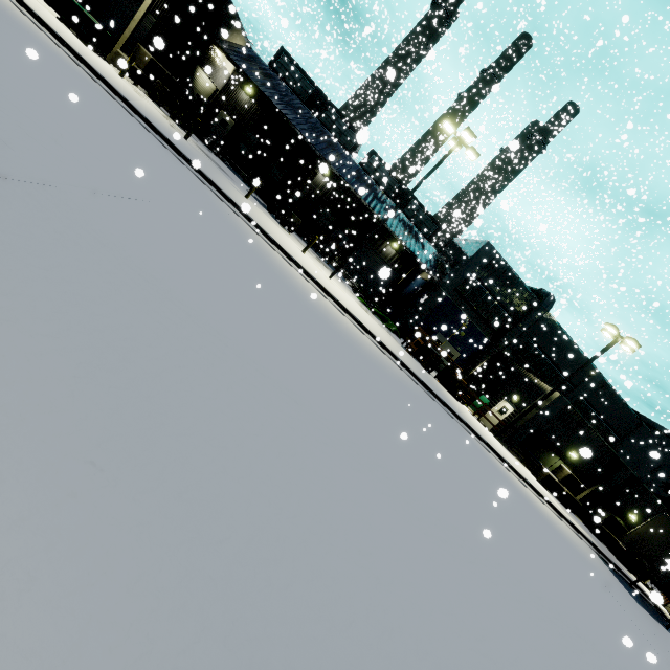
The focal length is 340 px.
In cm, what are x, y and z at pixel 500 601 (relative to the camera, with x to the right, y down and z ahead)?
(251, 404, 507)

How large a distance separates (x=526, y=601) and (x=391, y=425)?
375 centimetres

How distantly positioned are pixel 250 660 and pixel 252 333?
418 cm

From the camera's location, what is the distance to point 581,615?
7.77 metres

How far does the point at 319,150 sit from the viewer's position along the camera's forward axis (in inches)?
1013

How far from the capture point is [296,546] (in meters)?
2.85

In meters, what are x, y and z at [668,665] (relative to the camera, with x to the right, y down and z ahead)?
(10.91, 10.81, 10.96)

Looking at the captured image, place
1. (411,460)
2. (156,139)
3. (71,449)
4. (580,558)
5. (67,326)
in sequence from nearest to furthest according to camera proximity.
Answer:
(71,449) < (67,326) < (411,460) < (156,139) < (580,558)

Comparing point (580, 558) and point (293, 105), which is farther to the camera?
point (293, 105)

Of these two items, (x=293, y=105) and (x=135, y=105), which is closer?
(x=135, y=105)

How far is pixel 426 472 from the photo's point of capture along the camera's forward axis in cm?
702

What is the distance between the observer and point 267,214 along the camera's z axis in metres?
21.6

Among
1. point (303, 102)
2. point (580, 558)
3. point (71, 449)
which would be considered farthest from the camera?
point (303, 102)

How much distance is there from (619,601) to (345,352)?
14.9m

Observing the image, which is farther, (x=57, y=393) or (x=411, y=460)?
(x=411, y=460)

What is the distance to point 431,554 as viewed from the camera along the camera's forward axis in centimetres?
454

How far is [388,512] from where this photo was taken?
4.50 m

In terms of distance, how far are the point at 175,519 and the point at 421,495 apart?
15.4 ft

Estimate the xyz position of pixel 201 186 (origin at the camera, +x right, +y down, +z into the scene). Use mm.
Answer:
(-4797, -5324, 12039)

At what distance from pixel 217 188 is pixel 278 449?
1260 centimetres

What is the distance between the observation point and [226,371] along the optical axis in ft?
13.4

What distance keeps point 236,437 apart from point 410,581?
253 centimetres

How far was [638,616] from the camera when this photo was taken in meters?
13.8
